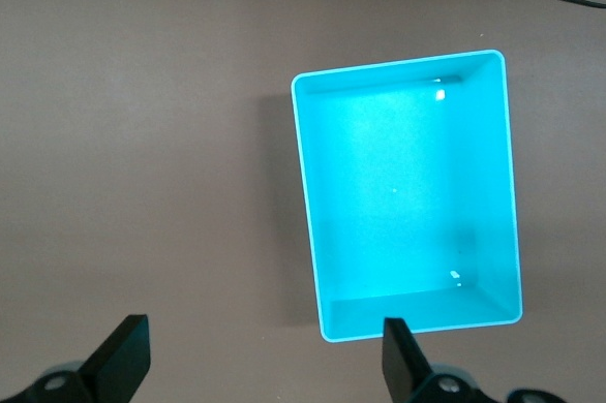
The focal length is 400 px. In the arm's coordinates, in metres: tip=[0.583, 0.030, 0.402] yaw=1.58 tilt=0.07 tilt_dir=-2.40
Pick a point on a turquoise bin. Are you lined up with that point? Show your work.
Turquoise bin: at (404, 149)
Spot straight below the gripper: (299, 205)
Offset right in the picture ≈ 0.147 m
Offset up in the picture ≈ 0.077 m
Picture right, in the arm's axes = (cos(yaw), sin(yaw)) = (cos(1.58), sin(1.58)) = (-0.009, 1.000)
Picture up, in the arm's axes = (-sin(yaw), cos(yaw)) = (-1.000, -0.009)
Move = offset right * picture right + offset up * picture up = 0.147 * (-0.009, 1.000) + 0.077 * (-1.000, -0.009) = (-0.078, 0.146) m
Target = tip + move = (0.583, 0.030) + (-0.078, 0.146) = (0.505, 0.176) m
Distance to move = sqrt((-0.078)^2 + 0.146^2) = 0.166 m
Lined up (within 0.02 m)? 0.166 >= 0.02, so no
